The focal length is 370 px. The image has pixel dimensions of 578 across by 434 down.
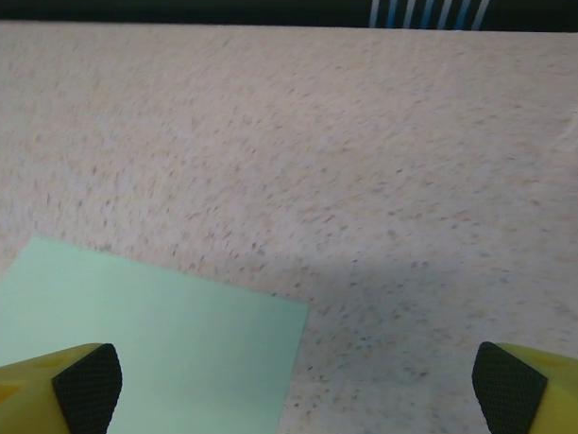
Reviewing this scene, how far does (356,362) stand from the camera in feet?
0.628

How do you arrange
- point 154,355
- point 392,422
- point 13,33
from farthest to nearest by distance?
point 13,33, point 154,355, point 392,422

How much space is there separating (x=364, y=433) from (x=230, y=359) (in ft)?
0.247

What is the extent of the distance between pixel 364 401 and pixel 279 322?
59 mm

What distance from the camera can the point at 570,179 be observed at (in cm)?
26.0

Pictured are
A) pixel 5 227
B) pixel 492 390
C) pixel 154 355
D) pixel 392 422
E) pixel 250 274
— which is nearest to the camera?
pixel 492 390

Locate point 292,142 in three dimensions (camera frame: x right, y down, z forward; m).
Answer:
(0.003, -0.058, 0.292)

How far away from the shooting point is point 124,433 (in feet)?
0.575

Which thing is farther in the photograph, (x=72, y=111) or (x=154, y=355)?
(x=72, y=111)

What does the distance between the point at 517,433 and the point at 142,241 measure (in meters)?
0.221

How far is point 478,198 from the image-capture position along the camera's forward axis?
9.94 inches

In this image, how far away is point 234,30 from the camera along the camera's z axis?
398mm

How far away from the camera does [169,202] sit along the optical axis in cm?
26.0

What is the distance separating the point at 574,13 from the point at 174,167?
44.3cm

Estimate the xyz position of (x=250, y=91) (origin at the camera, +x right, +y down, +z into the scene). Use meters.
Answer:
(-0.034, -0.112, 0.333)

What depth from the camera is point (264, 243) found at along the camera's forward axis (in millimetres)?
237

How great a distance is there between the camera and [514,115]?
30.2cm

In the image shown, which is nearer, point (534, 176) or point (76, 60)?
point (534, 176)

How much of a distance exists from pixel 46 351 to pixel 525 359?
0.225m

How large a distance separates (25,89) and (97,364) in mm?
367

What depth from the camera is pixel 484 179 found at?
26.3 cm

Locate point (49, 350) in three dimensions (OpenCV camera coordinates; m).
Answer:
(-0.132, 0.073, 0.201)

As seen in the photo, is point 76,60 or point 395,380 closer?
point 395,380
